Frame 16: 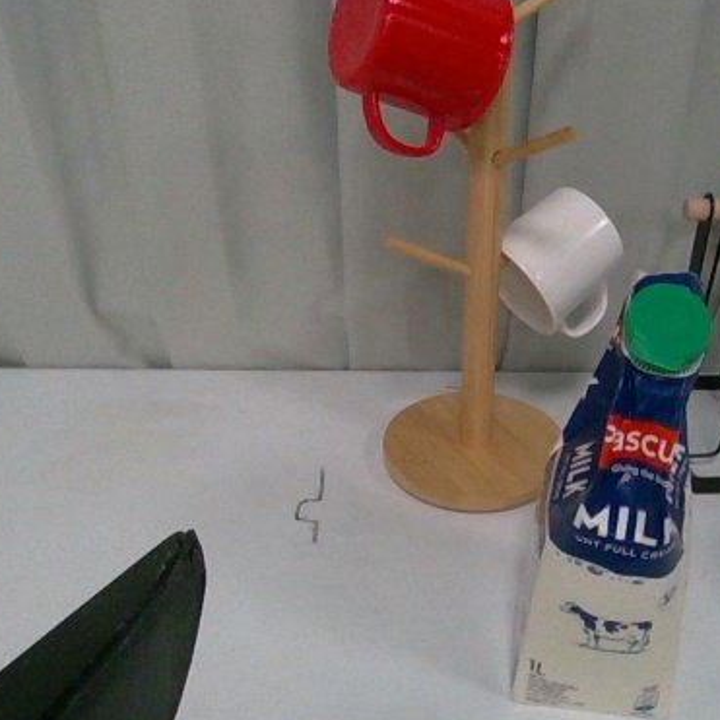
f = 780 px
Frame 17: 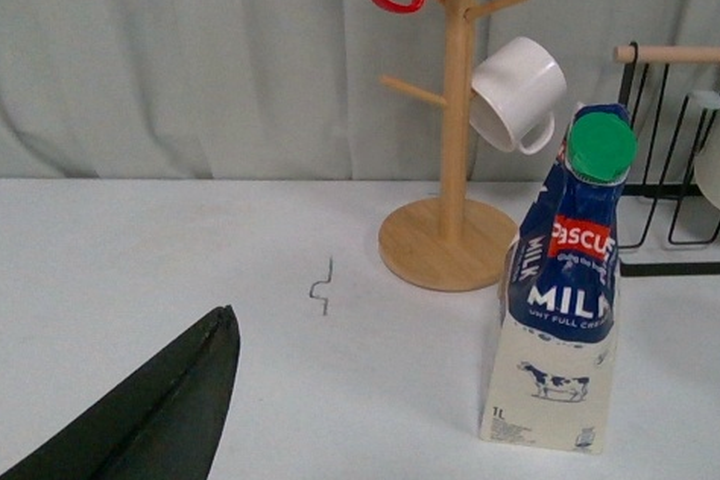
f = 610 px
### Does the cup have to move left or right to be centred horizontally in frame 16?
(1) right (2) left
2

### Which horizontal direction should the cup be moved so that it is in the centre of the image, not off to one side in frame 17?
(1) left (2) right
1

